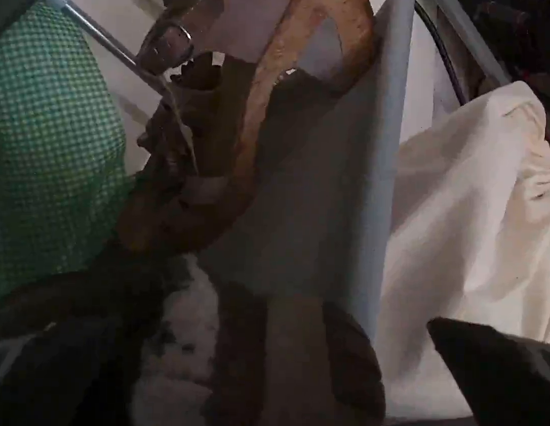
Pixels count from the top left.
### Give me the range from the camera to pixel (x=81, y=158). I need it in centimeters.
Measured from the camera, pixel (x=81, y=158) is 39.5 cm away.

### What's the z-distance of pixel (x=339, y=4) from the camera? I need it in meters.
The estimated depth of pixel (x=339, y=4) from the camera is 0.248 m.

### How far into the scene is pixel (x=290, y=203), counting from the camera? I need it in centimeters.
Measured from the camera, pixel (x=290, y=203) is 23.5 cm away.

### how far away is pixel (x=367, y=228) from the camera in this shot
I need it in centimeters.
Pixel (x=367, y=228) is at a depth of 17.4 cm.

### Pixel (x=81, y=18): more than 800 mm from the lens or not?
nope

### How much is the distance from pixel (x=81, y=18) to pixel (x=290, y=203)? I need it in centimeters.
The Euclidean distance from pixel (x=81, y=18) to pixel (x=290, y=203) measures 31.6 cm.

